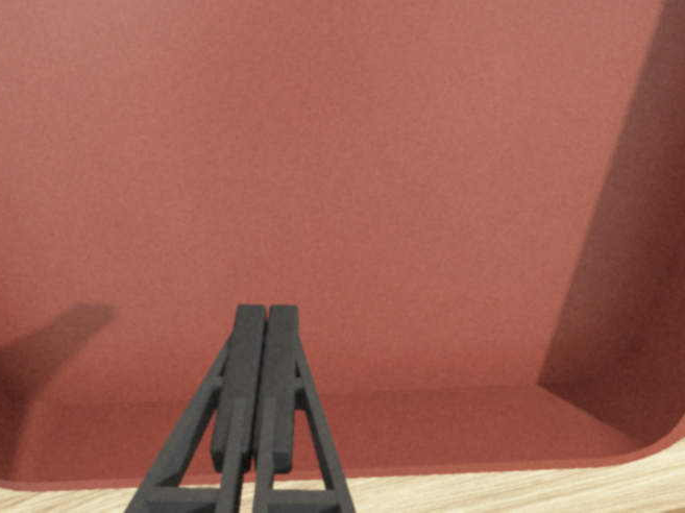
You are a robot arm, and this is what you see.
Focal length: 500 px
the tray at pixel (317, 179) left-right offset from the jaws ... 10 mm to the right
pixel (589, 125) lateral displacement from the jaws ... 86 mm to the right
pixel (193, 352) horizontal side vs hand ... Left
